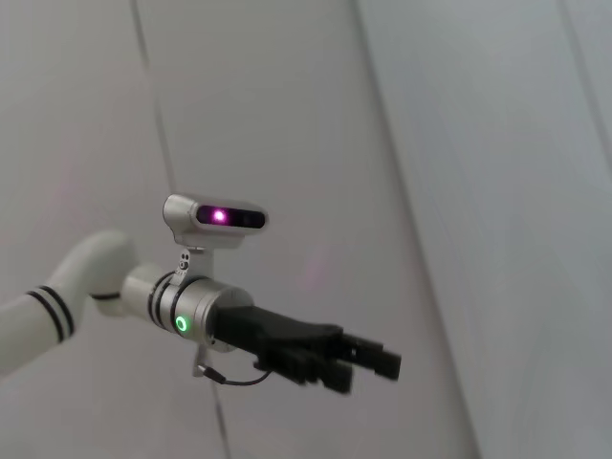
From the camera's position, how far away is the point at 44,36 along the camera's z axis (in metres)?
0.813

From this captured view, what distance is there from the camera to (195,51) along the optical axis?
0.873 meters

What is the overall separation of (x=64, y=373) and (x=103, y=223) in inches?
7.78

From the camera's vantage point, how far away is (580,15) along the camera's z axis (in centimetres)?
61.7

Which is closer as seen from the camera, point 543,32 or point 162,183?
point 543,32

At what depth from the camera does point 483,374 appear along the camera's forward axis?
84.9cm

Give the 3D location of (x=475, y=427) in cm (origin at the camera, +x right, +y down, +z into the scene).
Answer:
(24.4, 29.4, 87.5)

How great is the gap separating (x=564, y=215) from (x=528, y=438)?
1.069 ft

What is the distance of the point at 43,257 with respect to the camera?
75.0cm

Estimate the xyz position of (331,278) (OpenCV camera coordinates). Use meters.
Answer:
(0.028, 0.070, 0.864)

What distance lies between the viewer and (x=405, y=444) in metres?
0.845

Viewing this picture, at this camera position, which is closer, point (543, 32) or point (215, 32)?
point (543, 32)

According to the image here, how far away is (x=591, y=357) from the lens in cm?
67.0

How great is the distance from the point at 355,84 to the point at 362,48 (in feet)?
0.224

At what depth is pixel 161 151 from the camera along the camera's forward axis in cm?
82.6

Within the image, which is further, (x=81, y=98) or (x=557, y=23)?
(x=81, y=98)

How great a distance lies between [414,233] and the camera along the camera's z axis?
921 millimetres

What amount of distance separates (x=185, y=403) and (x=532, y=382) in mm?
457

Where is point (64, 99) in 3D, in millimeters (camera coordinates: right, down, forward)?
(-340, -181, 802)

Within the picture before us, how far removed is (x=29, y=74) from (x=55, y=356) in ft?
1.253

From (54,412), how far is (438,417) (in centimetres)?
53.0
